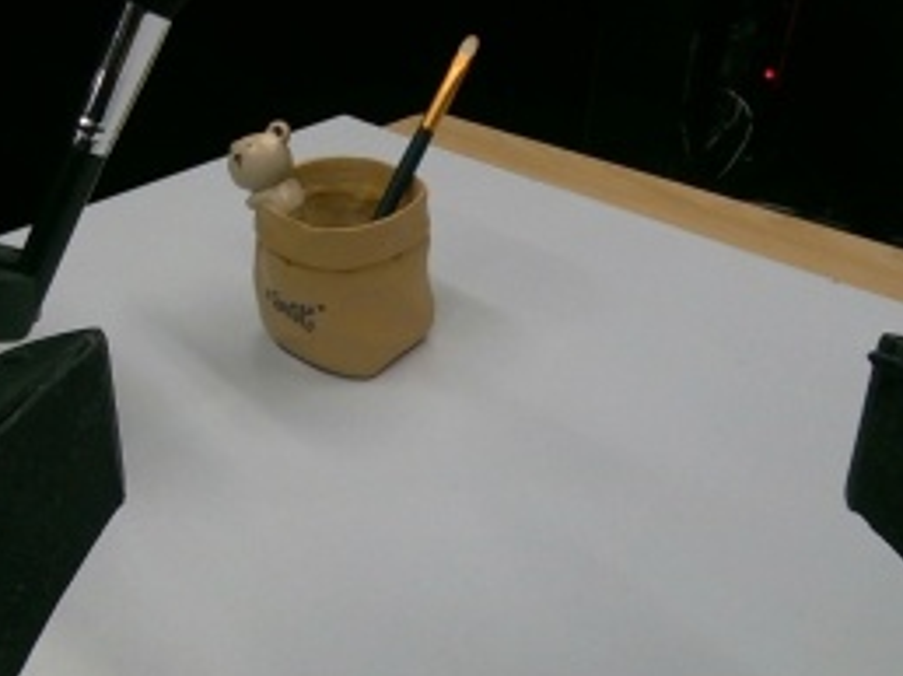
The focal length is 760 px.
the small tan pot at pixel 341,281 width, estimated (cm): 7.4
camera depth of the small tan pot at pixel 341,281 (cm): 31.5
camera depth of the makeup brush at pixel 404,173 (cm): 32.9
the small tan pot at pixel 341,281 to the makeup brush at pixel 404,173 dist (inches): 2.2
